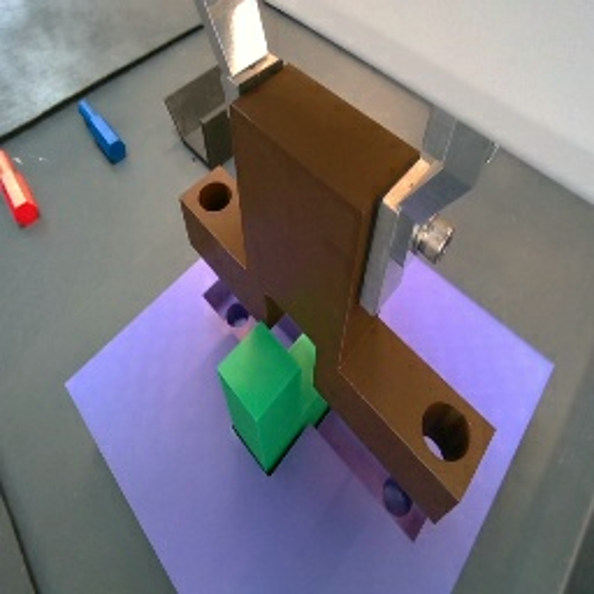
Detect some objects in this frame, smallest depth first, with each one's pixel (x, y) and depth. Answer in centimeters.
1. metal bracket: [409, 221]; 10.7 cm
2. metal bracket: [235, 31]; 13.6 cm
3. green block: [261, 381]; 17.8 cm
4. green block: [314, 407]; 22.6 cm
5. purple square board: [151, 400]; 23.3 cm
6. blue peg: [103, 135]; 42.4 cm
7. metal bracket: [198, 107]; 44.5 cm

